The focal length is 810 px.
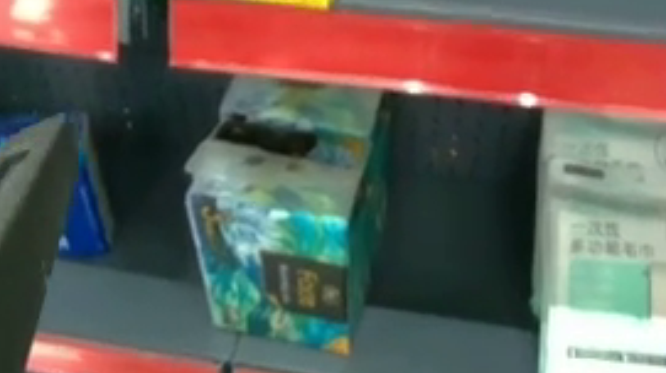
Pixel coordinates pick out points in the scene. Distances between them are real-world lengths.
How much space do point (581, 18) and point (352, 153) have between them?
0.249m

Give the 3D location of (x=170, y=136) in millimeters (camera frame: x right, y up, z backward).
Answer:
(-184, 56, -914)

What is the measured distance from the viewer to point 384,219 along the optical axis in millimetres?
830

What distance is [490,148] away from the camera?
0.872 m

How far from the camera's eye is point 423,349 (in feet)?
2.393

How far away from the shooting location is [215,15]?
1.444 feet

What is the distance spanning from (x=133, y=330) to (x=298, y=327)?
153 millimetres

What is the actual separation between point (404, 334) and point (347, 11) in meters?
0.389

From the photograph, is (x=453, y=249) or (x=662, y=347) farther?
(x=453, y=249)

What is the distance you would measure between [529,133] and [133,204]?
42.1cm

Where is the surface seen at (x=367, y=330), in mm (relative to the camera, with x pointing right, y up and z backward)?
(30, -132, -742)

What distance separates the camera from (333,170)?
61.8cm

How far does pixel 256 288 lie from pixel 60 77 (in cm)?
38.4

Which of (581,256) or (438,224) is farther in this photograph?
(438,224)

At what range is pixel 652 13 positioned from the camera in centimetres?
42.7

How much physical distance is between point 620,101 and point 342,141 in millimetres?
259

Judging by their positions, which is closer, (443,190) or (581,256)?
(581,256)

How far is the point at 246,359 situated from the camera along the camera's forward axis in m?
0.709

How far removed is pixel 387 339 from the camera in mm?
734

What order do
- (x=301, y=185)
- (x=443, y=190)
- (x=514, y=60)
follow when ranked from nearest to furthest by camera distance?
(x=514, y=60) < (x=301, y=185) < (x=443, y=190)

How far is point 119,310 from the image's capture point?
746 mm

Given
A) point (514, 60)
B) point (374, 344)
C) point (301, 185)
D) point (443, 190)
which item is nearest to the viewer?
point (514, 60)

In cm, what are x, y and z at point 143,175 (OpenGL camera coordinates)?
(-20.6, 1.1, -87.8)
